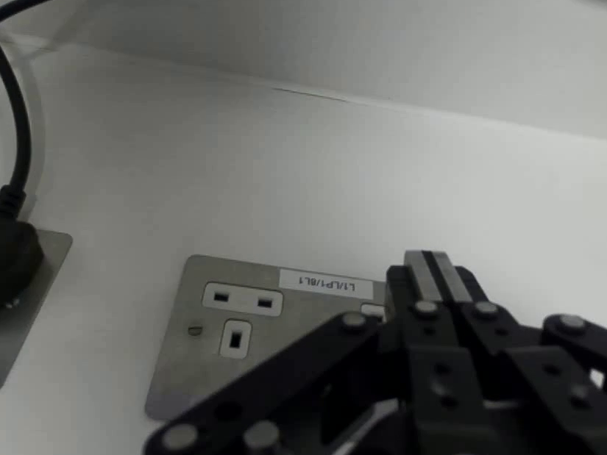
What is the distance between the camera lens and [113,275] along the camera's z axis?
259mm

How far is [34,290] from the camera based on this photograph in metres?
0.248

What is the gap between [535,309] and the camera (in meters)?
0.283

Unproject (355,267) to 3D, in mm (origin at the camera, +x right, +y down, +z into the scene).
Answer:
(30, 23, 283)

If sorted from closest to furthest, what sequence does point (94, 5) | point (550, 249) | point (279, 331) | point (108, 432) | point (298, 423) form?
point (298, 423), point (108, 432), point (279, 331), point (550, 249), point (94, 5)

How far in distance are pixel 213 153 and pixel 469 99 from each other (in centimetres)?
19.7

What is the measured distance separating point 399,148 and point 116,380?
23.3 centimetres

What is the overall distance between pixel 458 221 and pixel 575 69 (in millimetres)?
148

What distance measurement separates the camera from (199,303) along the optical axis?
0.255 m

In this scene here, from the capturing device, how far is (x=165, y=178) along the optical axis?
0.305 m

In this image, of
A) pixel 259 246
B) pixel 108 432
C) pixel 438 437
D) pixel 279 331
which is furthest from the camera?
pixel 259 246

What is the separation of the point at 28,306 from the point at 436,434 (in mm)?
223

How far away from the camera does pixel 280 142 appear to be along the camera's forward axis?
13.40 inches

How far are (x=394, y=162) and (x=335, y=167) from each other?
44 millimetres

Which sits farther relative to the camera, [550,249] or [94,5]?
[94,5]

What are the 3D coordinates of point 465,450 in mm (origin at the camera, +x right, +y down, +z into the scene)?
(24, 33, 74)

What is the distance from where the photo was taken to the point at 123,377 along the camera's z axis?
22.8 centimetres

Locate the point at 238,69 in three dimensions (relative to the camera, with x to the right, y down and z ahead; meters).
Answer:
(-0.047, -0.117, 0.373)

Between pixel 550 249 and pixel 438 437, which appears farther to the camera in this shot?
pixel 550 249

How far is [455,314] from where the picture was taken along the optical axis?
12.7 cm

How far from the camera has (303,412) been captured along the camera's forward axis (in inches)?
3.90

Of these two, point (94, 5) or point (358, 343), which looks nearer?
point (358, 343)

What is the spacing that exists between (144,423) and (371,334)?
143 millimetres
